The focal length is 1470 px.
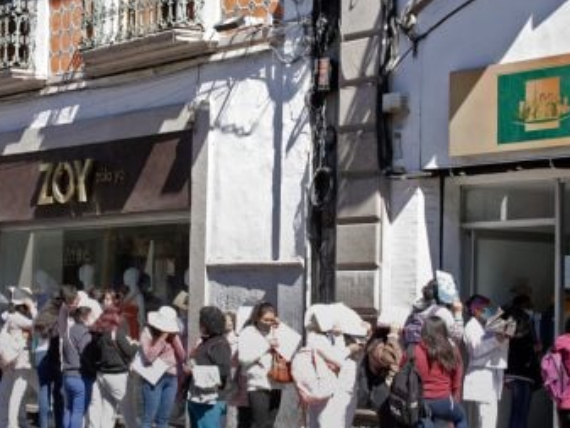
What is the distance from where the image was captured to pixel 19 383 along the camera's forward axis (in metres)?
16.7

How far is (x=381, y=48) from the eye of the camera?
14.4 metres

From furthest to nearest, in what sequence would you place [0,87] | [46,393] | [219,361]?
[0,87]
[46,393]
[219,361]

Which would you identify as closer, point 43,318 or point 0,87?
point 43,318

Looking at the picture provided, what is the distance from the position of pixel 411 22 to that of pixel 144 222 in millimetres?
5037

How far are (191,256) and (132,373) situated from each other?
2509 mm

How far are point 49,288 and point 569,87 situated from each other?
894 cm

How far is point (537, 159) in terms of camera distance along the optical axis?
13097 millimetres

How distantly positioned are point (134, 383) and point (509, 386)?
371cm

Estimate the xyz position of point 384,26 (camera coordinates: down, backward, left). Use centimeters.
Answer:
(-183, -1439, -97)

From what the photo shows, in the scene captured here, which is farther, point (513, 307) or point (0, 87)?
point (0, 87)

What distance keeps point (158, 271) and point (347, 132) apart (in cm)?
392

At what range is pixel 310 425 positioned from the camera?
12.7 meters

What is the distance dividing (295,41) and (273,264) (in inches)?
92.5

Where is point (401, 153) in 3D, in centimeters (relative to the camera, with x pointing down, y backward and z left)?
(-59, -1425, -112)

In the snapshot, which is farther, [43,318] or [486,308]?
[43,318]

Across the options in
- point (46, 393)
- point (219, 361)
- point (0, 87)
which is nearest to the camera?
point (219, 361)

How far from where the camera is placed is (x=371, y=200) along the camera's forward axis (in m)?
14.3

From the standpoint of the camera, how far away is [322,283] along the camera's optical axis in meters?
14.9

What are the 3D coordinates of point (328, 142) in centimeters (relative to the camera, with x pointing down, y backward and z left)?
(-72, -1490, -44)

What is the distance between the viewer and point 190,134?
54.8 feet

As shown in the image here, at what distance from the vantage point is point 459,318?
43.8 ft

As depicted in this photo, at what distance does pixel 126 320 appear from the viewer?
53.3ft
